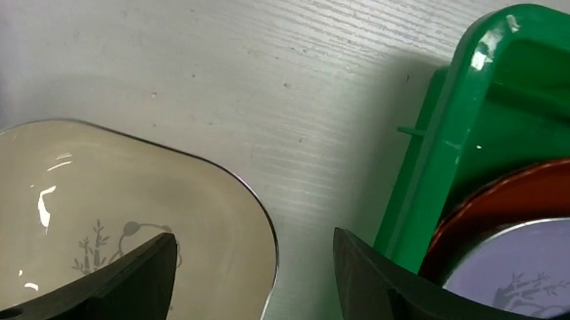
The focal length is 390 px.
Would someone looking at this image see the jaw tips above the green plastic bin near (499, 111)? No.
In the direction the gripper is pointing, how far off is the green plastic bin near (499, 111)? 0.073 meters along the approach axis.
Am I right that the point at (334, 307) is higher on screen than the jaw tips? No.
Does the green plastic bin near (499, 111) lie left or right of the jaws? It's right for the green plastic bin near (499, 111).
